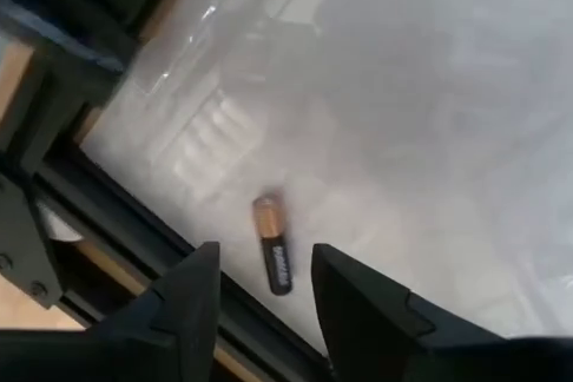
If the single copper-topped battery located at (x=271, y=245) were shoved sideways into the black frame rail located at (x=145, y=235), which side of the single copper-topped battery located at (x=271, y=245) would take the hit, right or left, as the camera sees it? left
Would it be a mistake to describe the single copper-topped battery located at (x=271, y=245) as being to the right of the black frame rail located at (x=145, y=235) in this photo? no
